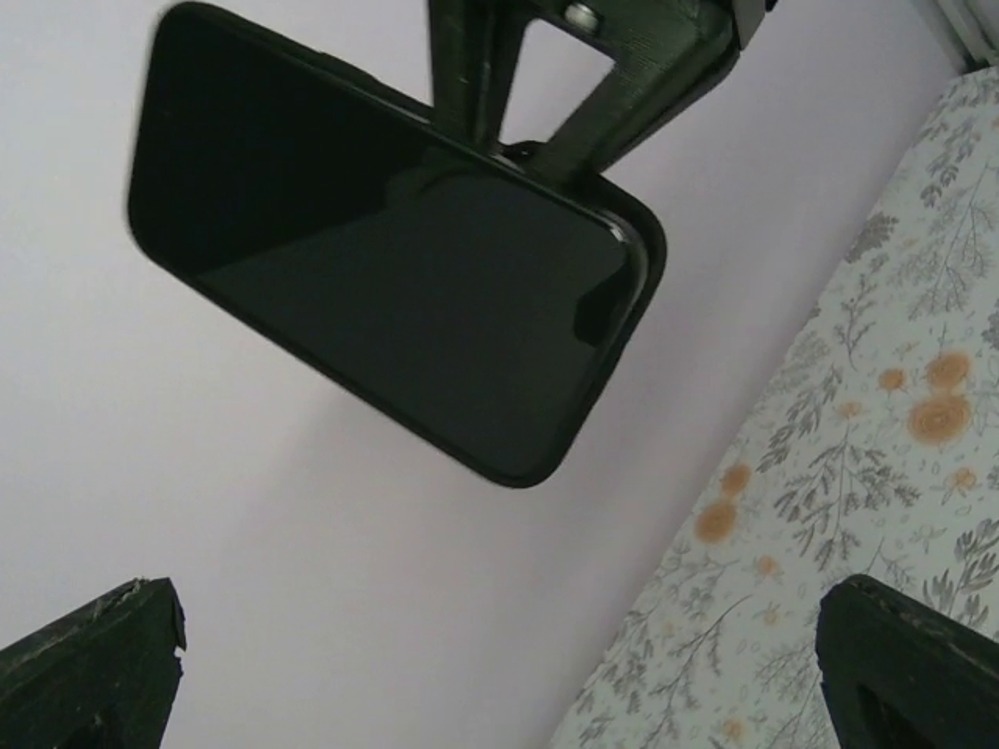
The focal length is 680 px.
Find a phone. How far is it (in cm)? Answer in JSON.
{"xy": [447, 281], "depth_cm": 16.4}
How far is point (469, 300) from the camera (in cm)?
16.3
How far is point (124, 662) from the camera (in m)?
0.081
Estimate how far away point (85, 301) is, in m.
0.411
